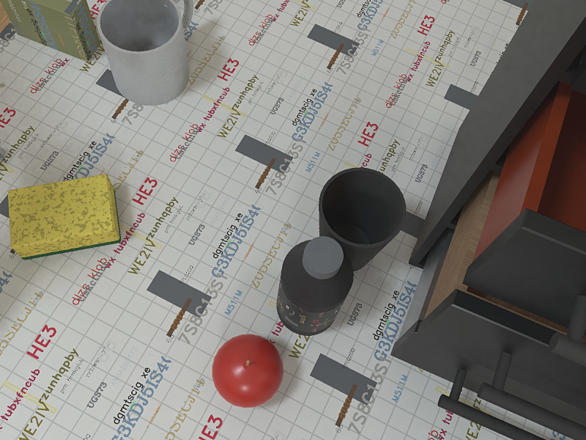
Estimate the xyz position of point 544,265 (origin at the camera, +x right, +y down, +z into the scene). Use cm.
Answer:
(13.1, 2.4, 32.1)

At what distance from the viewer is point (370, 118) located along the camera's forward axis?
0.679 metres

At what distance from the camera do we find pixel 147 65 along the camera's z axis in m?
0.604

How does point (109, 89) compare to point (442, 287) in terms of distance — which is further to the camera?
point (109, 89)

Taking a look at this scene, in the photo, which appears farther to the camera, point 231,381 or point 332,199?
point 332,199

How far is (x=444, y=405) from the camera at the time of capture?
1.646 ft

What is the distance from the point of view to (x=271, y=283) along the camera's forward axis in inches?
23.42

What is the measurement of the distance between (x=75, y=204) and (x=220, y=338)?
0.610ft

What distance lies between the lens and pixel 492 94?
0.514 meters

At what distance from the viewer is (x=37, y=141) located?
2.096ft

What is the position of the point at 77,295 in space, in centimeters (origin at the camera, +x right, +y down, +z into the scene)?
(-20.3, 7.1, 57.7)

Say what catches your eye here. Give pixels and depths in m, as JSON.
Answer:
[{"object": "bottle", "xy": [313, 285], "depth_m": 0.475}, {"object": "sponge", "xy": [63, 217], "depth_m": 0.571}, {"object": "cup", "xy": [361, 213], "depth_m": 0.598}, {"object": "mug", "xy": [144, 33], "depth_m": 0.675}]

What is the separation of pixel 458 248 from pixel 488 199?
4.3 centimetres

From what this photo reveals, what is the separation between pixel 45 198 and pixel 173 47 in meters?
0.191

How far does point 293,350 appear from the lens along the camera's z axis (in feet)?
1.871

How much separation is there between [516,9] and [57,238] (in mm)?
596

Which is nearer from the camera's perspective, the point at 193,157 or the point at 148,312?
the point at 148,312

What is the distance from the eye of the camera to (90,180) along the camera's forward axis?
588 millimetres
